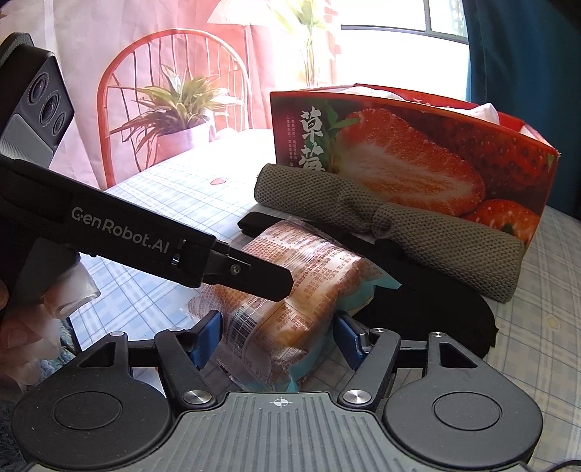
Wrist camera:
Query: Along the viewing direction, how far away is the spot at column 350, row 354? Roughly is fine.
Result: about 100mm
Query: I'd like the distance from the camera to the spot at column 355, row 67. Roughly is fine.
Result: about 1565mm
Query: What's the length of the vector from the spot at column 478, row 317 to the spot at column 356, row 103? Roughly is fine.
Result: about 211mm
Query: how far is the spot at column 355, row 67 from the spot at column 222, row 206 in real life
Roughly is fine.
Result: about 1894mm
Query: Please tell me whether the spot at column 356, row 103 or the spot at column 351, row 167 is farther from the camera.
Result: the spot at column 351, row 167
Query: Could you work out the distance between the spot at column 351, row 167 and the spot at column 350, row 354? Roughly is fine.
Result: about 212mm
